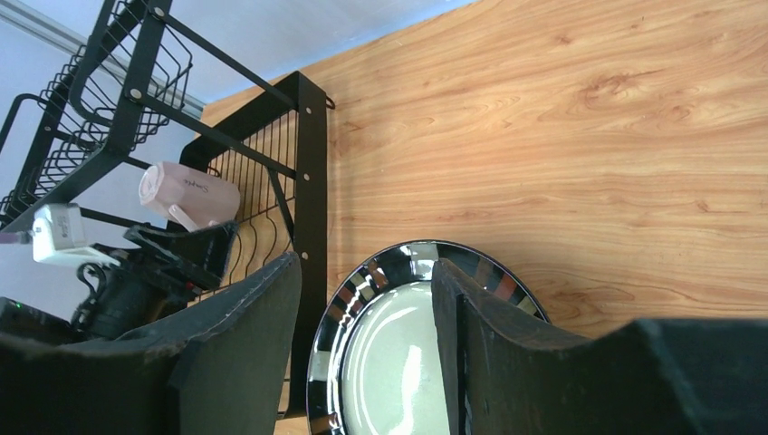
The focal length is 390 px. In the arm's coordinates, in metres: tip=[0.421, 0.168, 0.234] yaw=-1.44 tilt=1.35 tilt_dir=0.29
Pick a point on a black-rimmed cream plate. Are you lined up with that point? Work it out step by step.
Black-rimmed cream plate: at (374, 380)
Spot straight below the gripper: (532, 328)
Offset right in the image ≈ -0.125 m
Offset up in the image ≈ -0.037 m
Image right, in the arm's axes = (cos(yaw), sin(yaw)) = (cos(-1.44), sin(-1.44)) = (0.130, -0.991)
Image up, in the arm's axes = (-sin(yaw), cos(yaw)) = (0.991, 0.130)
Move = offset right × image right + offset up × image up = -0.125 × (0.130, -0.991) + (-0.037) × (0.991, 0.130) = (-0.053, 0.119) m
Target = tip + move = (0.421, 0.168) + (-0.053, 0.119) = (0.368, 0.287) m
Length of the move = √((-0.053)² + 0.119²) = 0.130 m
Lined up (within 0.02 m)? 0.130 ≥ 0.02, so no
